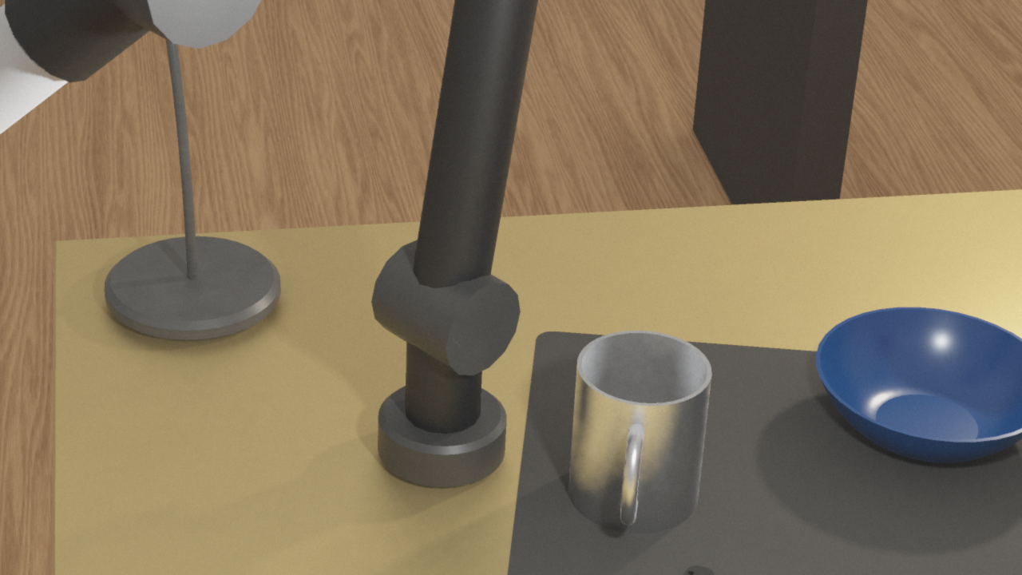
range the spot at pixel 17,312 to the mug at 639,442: 5.7 ft
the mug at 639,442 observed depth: 4.4 ft
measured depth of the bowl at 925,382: 5.1 ft
